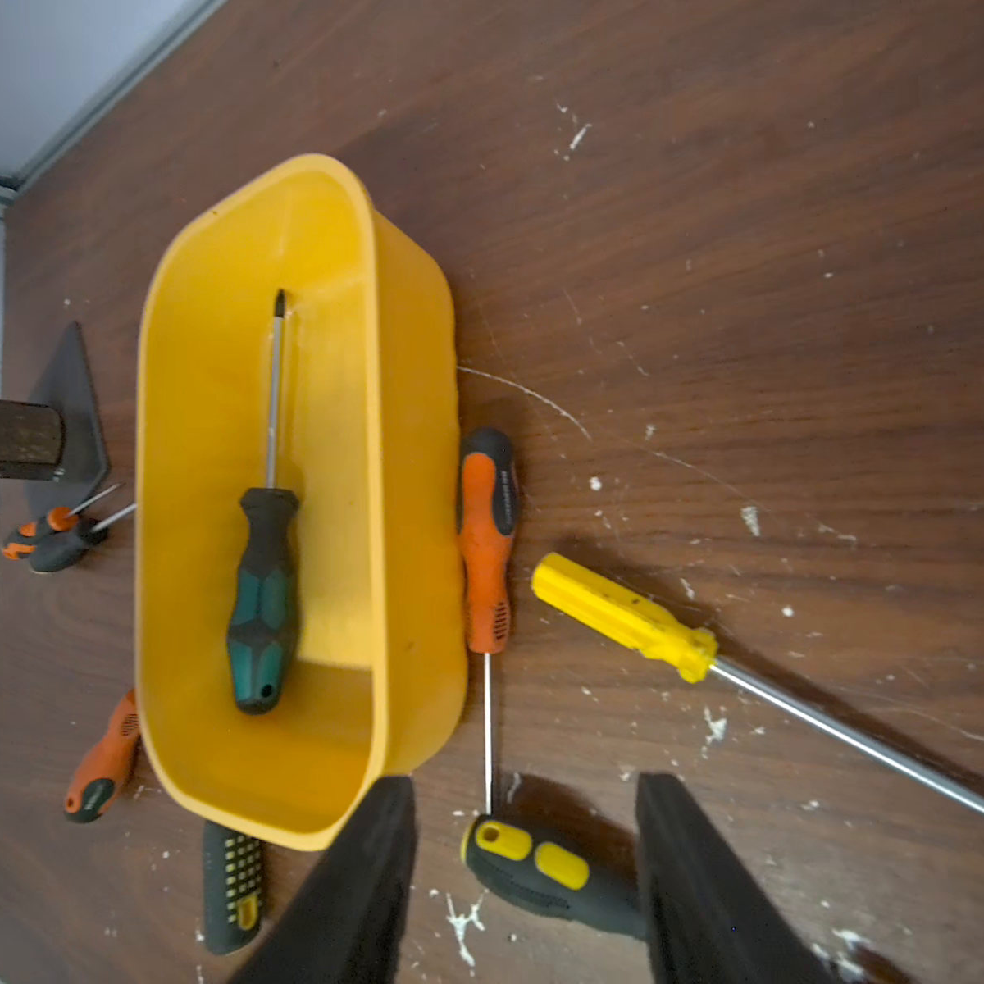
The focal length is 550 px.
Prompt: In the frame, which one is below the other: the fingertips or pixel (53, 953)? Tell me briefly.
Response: In the frame, pixel (53, 953) is below the fingertips.

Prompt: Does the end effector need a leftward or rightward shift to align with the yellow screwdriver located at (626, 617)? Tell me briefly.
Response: Looks like right.

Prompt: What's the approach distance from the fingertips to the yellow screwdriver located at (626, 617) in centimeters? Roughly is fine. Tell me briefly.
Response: Around 9 cm forward.

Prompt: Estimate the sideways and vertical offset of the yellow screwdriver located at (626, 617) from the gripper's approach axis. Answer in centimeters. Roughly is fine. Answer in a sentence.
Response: Move the gripper 4 cm right and 3 cm down.

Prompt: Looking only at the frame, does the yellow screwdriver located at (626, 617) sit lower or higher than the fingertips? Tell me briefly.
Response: The yellow screwdriver located at (626, 617) is higher in the frame.

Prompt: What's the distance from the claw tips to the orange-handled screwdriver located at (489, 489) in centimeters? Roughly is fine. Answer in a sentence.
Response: I estimate 13 cm.

